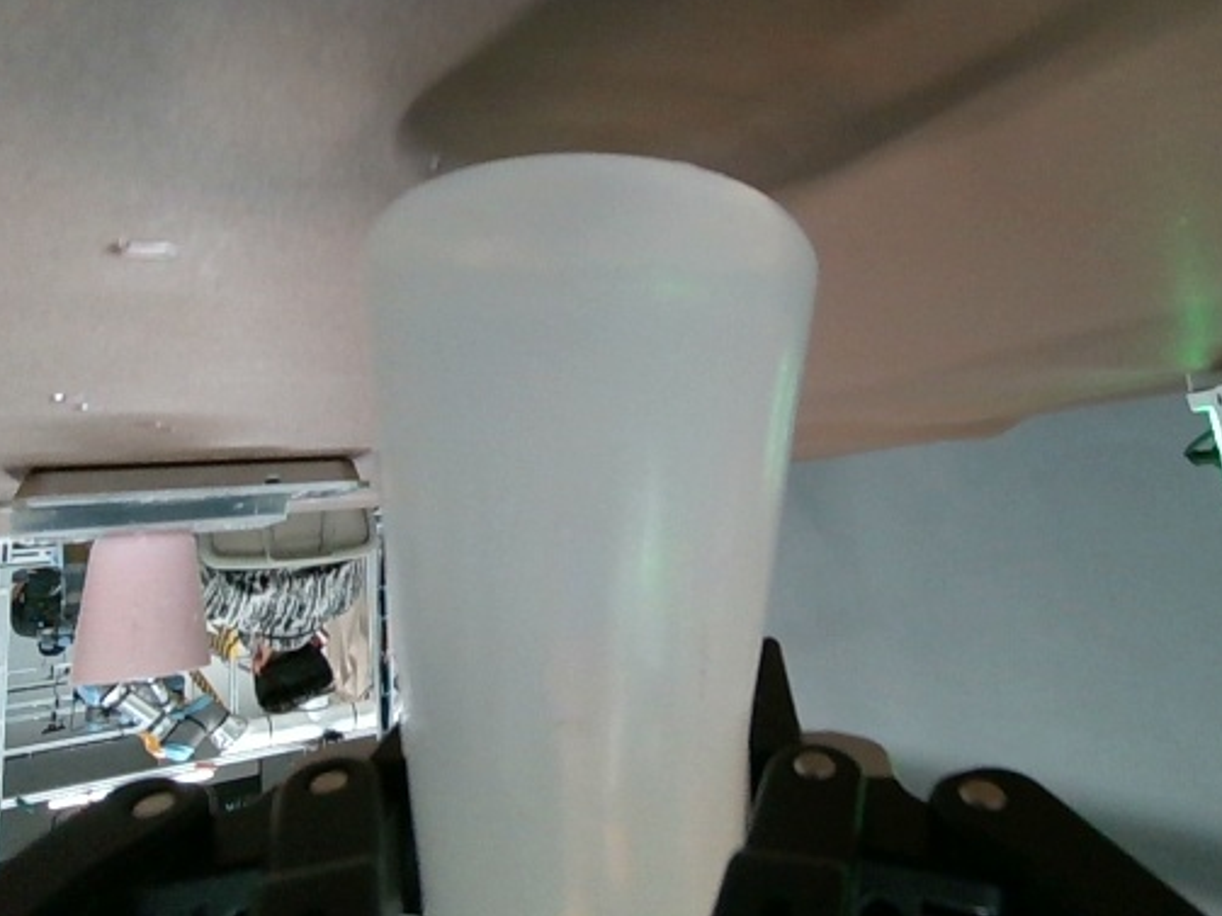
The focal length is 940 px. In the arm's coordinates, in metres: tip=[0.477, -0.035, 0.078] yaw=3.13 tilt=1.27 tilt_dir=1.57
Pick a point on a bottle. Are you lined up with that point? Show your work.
Bottle: at (593, 557)
Where the gripper would land if lowered straight down: (590, 232)
Gap right in the picture ≈ 0.003 m
Gap up in the picture ≈ 0.061 m (as if seen from straight overhead; perspective puts the point's pixel below the landing spot)
Picture right, in the arm's axes = (cos(yaw), sin(yaw)) = (cos(3.13), sin(3.13)) = (-1.000, 0.012)
Picture up, in the arm's axes = (-sin(yaw), cos(yaw)) = (-0.012, -1.000)
Move = gap right × picture right + gap up × picture up = 0.003 × (-1.000, 0.012) + 0.061 × (-0.012, -1.000) = (-0.004, -0.061) m
Target = tip + move = (0.477, -0.035) + (-0.004, -0.061) = (0.473, -0.096) m
Distance to move = √((-0.004)² + (-0.061)²) = 0.061 m
Lined up (within 0.02 m)? 0.061 ≥ 0.02, so no
